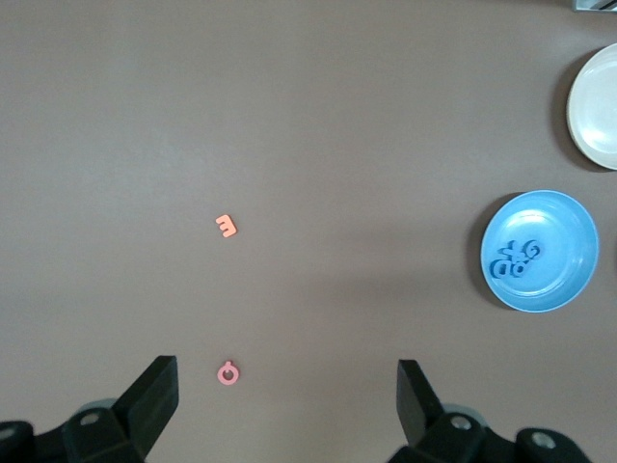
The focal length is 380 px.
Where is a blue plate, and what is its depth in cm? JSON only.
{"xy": [541, 243], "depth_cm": 61.4}
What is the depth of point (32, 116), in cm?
54.6
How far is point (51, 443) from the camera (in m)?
0.10
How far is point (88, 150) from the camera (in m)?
0.56
